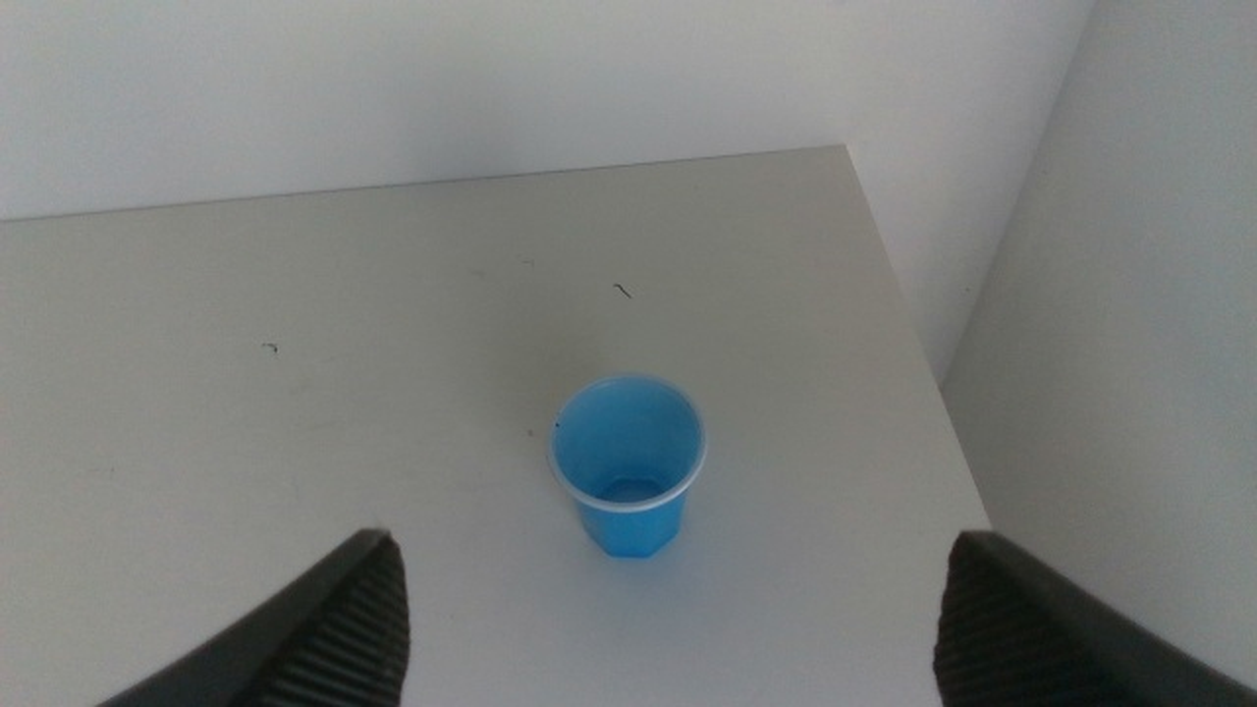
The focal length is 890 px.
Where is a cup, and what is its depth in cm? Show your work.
Pixel: (625, 435)
Edge pixels: (627, 376), (627, 556)
Size in the image = 556 - 376 = 180 px
Physical size ≈ 8.8 cm
Distance = focal length × physical size / size in the image = 890 × 8.8 / 180 = 43.5 cm
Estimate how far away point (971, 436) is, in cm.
82.3
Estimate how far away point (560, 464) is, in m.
0.40
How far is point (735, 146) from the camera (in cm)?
62.5
